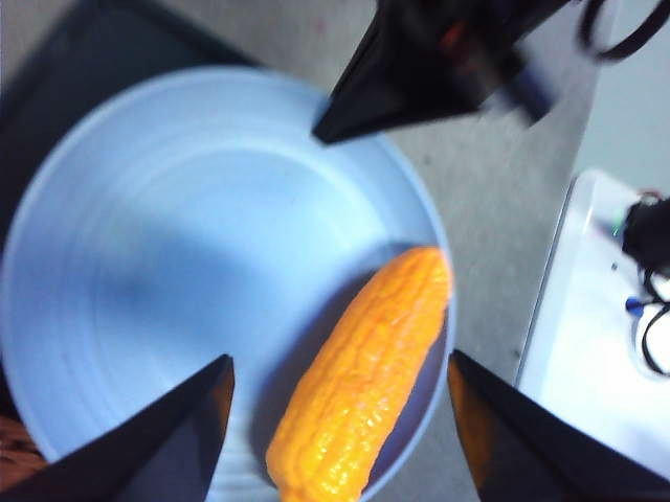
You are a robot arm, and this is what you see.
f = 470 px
Work out how far the corn at column 361, row 378 is from the spot at column 483, row 345. Don't use digits.
Answer:
Seven inches.
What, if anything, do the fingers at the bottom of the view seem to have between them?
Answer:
A bumpy orange-yellow object, apparently not gripped
I'm wondering how far the spot at column 310, row 197 is from the plate at column 188, row 261. Don't use digits.
Answer:
Three inches.
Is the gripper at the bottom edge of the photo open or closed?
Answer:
The gripper is open, with its two fingers spread well apart.
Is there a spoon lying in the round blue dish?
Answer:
No, there is no spoon in the dish.
